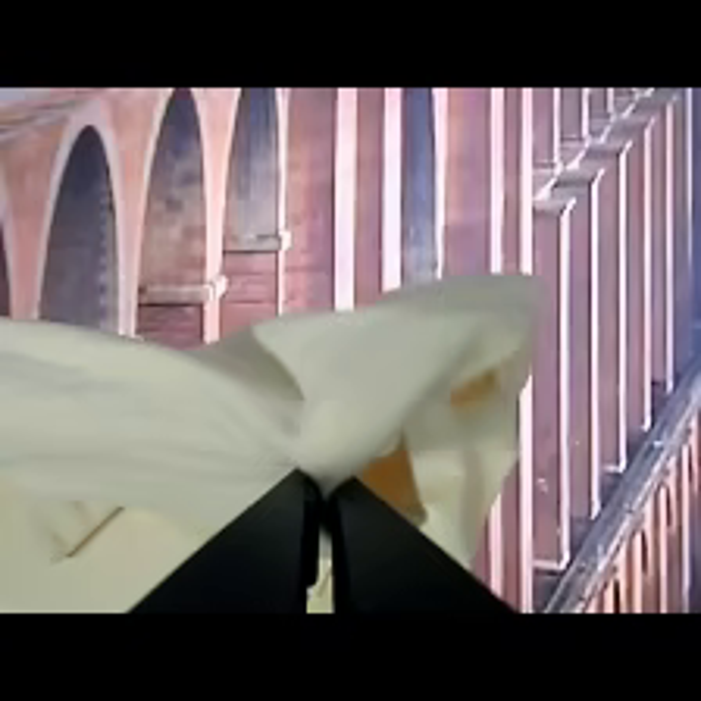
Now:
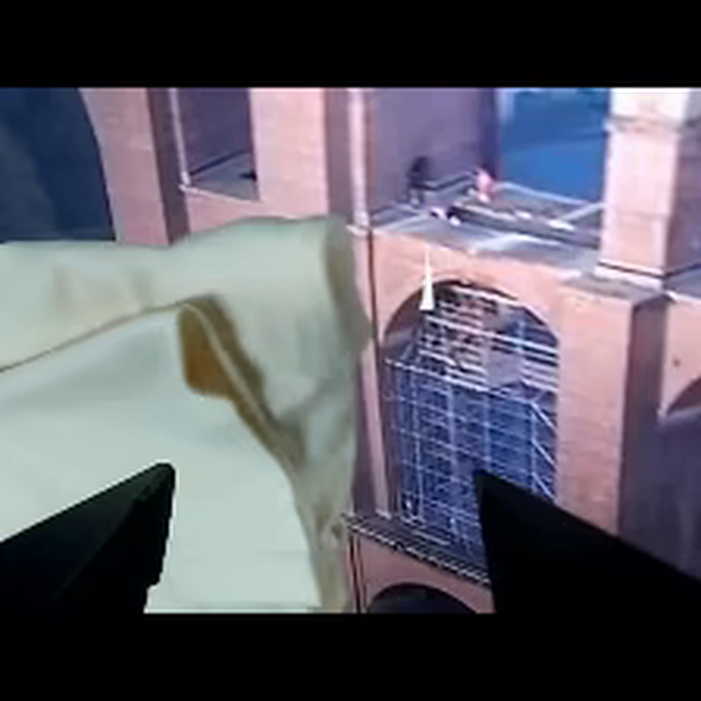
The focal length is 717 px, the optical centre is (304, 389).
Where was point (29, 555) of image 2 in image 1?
on the gripper
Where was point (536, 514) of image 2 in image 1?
on the gripper
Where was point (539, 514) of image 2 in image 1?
on the gripper
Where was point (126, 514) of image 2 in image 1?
on the gripper
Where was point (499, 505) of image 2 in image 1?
on the gripper
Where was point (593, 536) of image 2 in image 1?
on the gripper
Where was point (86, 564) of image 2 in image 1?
on the gripper
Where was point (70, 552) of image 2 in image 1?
on the gripper
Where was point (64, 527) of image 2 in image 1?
on the gripper
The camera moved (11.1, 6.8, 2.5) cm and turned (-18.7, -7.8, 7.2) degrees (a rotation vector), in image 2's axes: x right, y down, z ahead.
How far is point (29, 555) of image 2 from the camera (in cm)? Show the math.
In image 1: it moves with the camera, so can't triangulate
Depth by eye ≈ 11.4 cm
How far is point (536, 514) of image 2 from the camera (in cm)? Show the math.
In image 1: it moves with the camera, so can't triangulate
Depth by eye ≈ 13.7 cm
